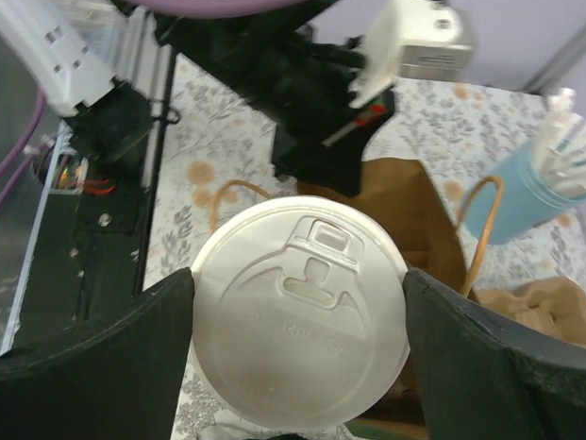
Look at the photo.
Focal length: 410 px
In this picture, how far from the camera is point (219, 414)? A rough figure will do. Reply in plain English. From the lens, point (219, 414) is about 467 millimetres away.
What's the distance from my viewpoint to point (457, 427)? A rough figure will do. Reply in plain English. Point (457, 427) has a depth from the camera of 94 millimetres.
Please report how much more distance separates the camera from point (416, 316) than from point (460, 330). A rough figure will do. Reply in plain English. How much farther point (416, 316) is than point (460, 330) from the camera: 35 millimetres.
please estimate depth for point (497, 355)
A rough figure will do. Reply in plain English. As far as I can tell, point (497, 355) is 74 millimetres from the camera.
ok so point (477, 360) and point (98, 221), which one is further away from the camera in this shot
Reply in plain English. Of point (477, 360) and point (98, 221), the one with the larger depth is point (98, 221).
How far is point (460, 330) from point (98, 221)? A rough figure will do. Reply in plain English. Measured point to point, point (460, 330) and point (98, 221) are 518 millimetres apart.
